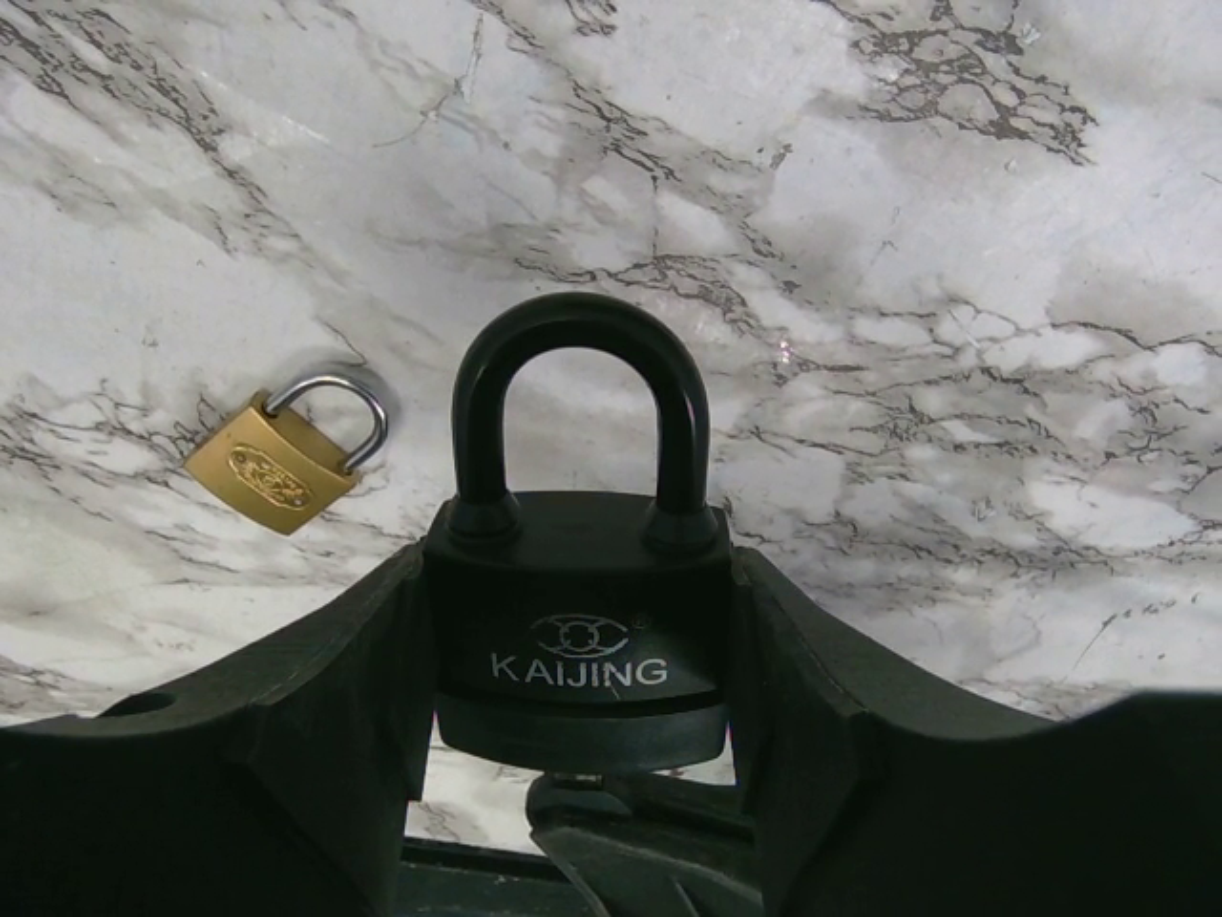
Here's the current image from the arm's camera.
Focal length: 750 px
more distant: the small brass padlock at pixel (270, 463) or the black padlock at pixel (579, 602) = the small brass padlock
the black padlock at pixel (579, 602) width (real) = 5.3 centimeters
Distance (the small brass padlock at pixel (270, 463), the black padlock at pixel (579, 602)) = 12.4 centimeters
